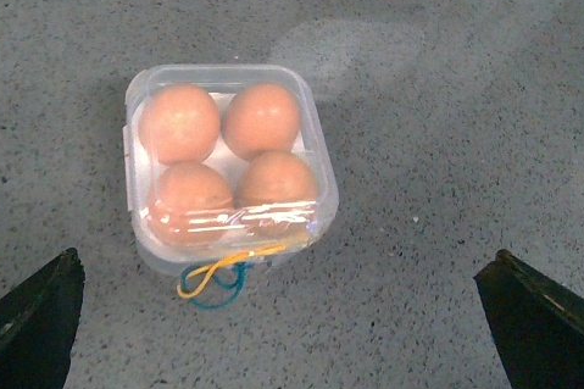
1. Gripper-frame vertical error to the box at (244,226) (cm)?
down by 7 cm
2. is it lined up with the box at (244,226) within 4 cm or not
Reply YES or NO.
NO
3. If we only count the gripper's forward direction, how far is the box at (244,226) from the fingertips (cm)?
10 cm
